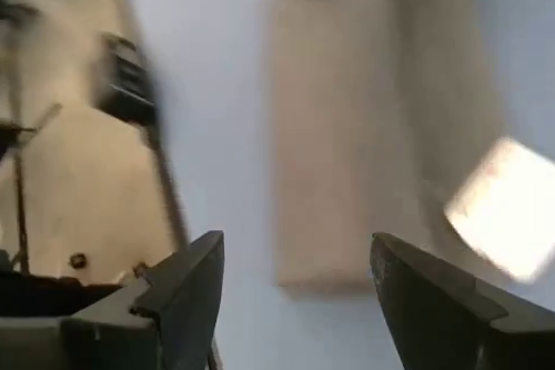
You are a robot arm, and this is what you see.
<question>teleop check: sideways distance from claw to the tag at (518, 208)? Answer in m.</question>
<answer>Right by 0.109 m.</answer>
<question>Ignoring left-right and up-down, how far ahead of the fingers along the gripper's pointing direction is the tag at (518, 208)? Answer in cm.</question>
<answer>Approximately 5.6 cm.</answer>
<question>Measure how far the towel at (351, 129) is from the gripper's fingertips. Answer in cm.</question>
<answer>Approximately 12.9 cm.</answer>
